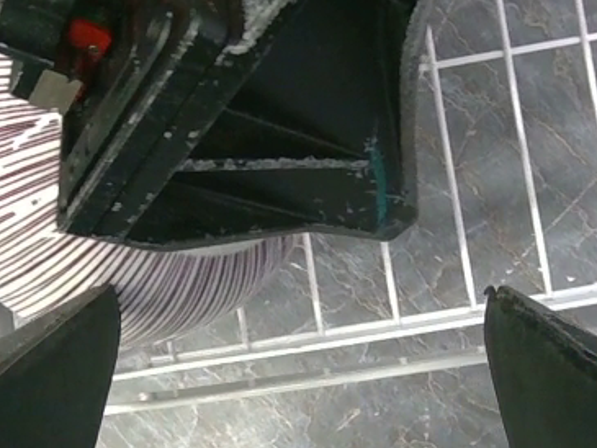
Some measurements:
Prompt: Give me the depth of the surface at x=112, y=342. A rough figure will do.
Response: About 14 centimeters.

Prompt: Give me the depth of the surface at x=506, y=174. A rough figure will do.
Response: About 26 centimeters.

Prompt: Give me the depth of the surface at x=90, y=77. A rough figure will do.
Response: About 12 centimeters.

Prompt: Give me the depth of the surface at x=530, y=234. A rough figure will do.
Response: About 26 centimeters.

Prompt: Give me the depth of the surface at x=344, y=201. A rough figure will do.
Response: About 14 centimeters.

